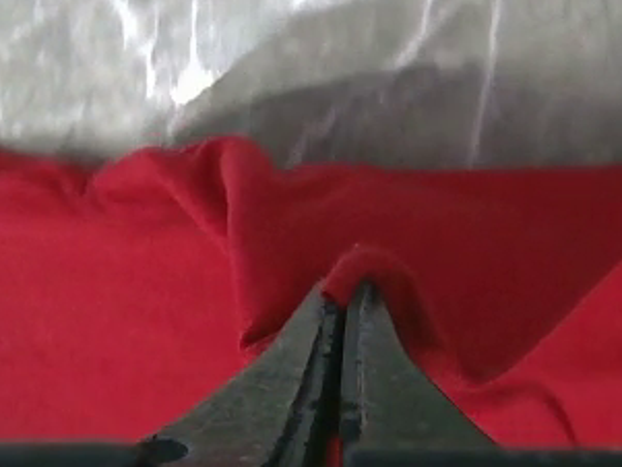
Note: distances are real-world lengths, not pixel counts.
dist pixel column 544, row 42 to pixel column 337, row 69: 7 centimetres
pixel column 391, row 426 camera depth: 8 centimetres
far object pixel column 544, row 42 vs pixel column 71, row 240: pixel column 71, row 240
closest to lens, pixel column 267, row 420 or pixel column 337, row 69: pixel column 267, row 420
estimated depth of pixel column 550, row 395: 28 centimetres
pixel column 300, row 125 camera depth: 27 centimetres
